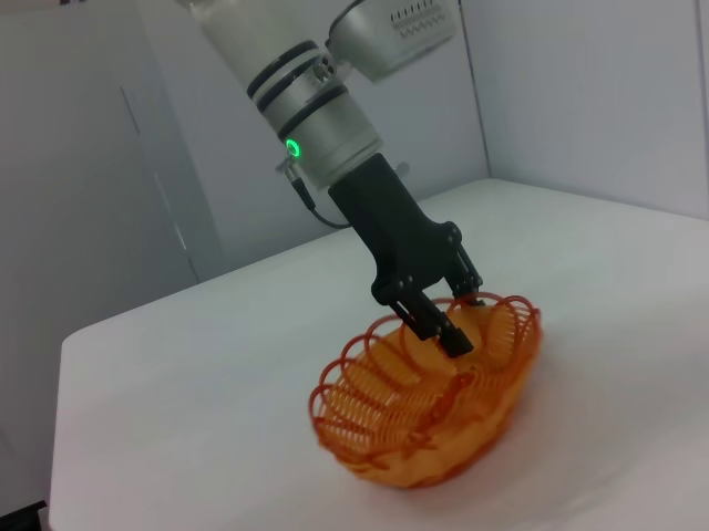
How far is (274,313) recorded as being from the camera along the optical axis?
688 mm

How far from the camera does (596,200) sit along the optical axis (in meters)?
0.74

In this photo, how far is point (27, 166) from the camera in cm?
107.3

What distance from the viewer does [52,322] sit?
45.71 inches

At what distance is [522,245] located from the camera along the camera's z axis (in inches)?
26.82

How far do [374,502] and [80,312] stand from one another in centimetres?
93.1

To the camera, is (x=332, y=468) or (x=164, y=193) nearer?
(x=332, y=468)

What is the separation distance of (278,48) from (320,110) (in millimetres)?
42

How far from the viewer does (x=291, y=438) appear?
0.47 m

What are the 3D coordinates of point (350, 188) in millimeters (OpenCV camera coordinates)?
(-7, -46, 394)

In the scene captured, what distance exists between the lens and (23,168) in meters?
1.07

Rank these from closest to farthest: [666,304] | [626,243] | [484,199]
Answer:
[666,304]
[626,243]
[484,199]

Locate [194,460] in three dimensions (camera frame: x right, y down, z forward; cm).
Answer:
(-11.7, 13.6, 47.4)

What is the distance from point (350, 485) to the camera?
0.40 meters

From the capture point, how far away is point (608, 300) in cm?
52.8

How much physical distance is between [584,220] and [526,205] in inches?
4.18

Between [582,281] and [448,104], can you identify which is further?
[448,104]

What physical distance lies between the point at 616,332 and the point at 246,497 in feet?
0.91

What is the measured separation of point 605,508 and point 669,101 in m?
0.41

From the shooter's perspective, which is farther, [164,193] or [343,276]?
[164,193]

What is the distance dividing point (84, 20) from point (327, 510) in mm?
918

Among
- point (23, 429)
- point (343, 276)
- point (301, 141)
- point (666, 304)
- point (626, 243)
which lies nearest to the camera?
point (301, 141)

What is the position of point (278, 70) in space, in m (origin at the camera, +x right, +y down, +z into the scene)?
(-0.048, -0.113, 0.385)
